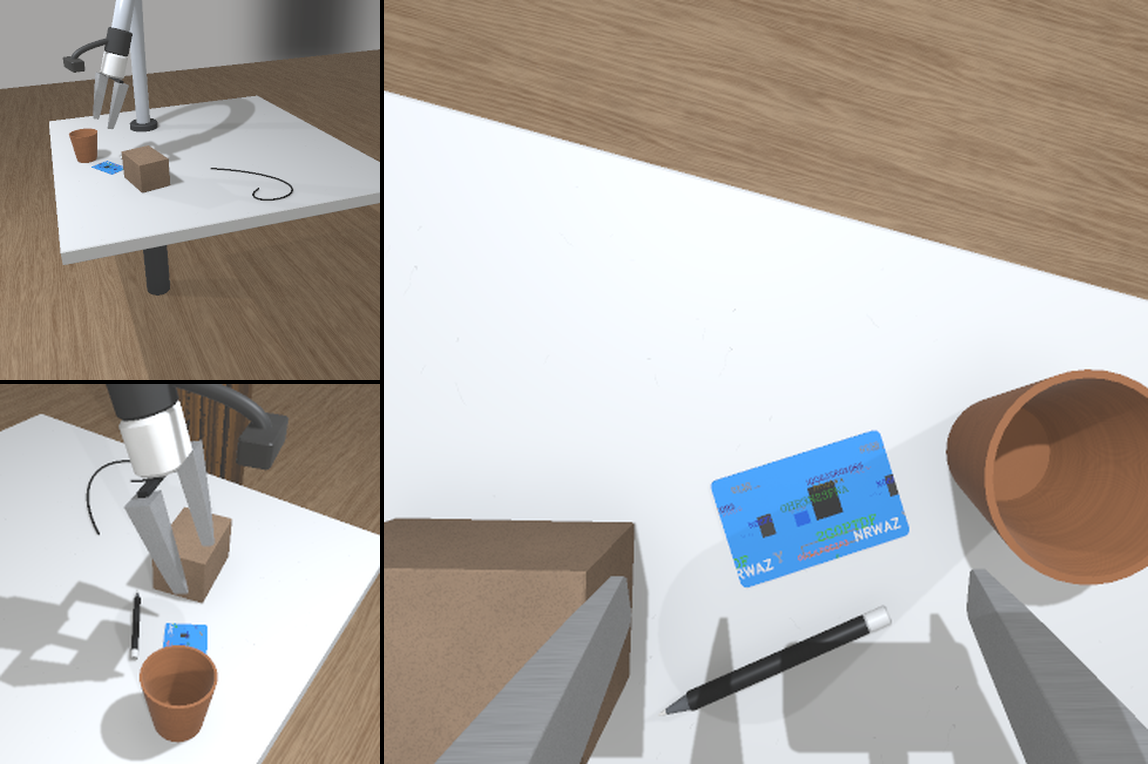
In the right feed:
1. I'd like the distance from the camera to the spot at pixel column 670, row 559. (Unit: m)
0.264 m
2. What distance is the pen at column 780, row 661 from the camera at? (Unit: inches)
10.0 in
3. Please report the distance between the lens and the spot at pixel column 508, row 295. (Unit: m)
0.265 m
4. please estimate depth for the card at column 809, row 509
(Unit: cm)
26.2 cm
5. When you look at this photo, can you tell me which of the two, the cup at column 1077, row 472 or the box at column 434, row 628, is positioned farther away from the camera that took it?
The cup
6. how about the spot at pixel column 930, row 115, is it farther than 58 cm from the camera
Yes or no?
Yes
